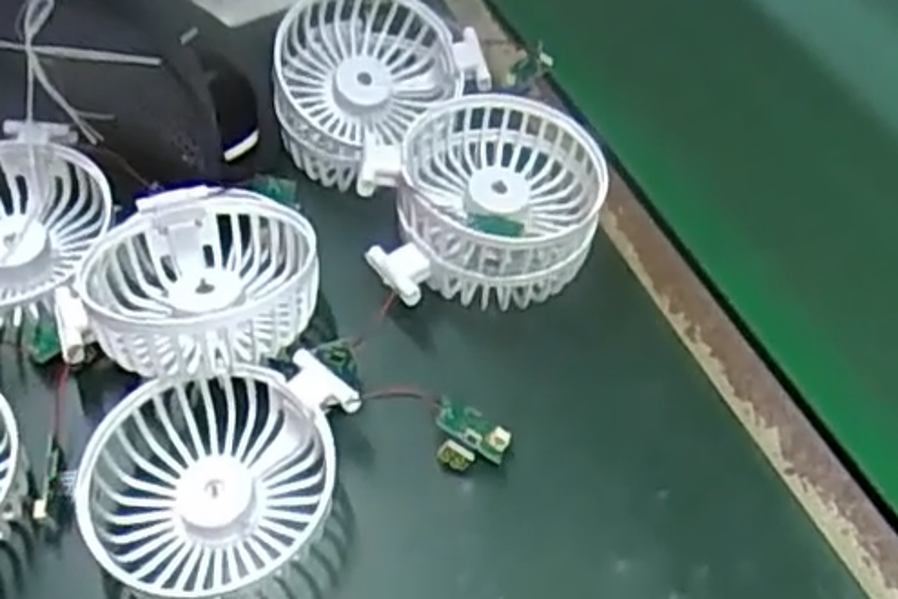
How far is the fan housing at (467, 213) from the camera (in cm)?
44.9
